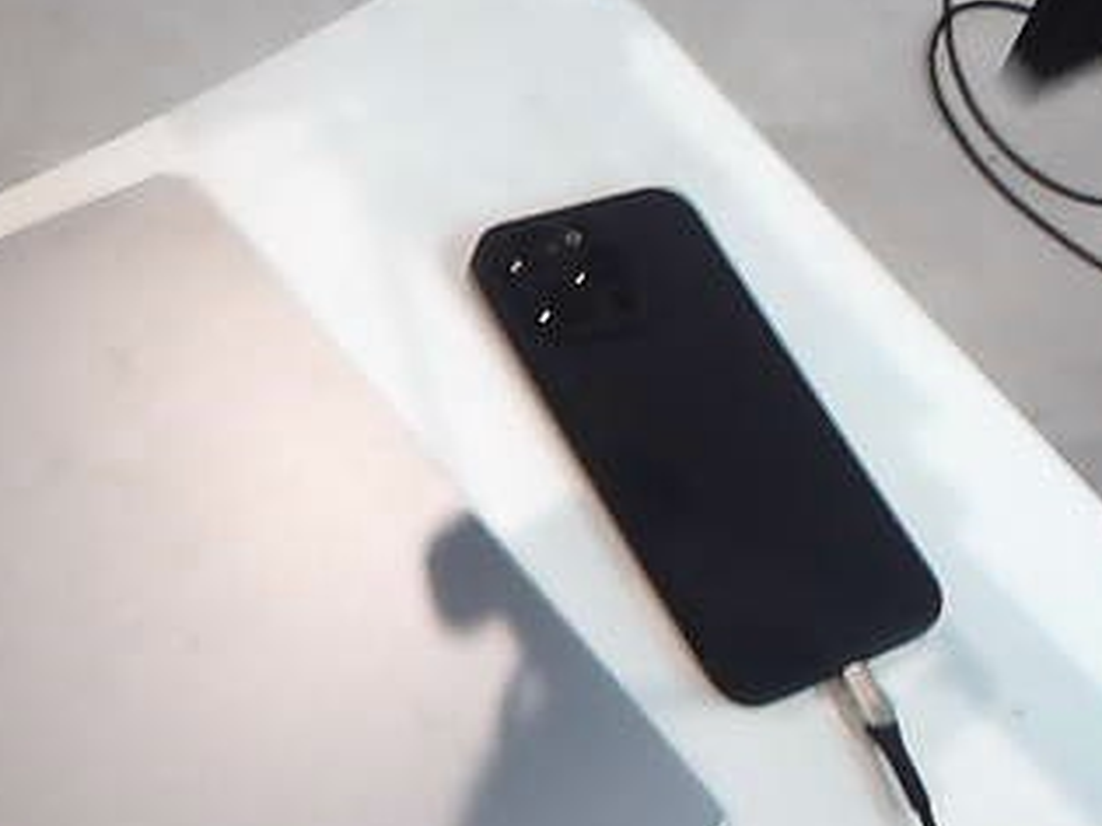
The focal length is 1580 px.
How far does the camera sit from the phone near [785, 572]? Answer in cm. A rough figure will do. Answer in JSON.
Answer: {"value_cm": 44}
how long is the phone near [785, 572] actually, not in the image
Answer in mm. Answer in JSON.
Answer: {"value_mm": 160}
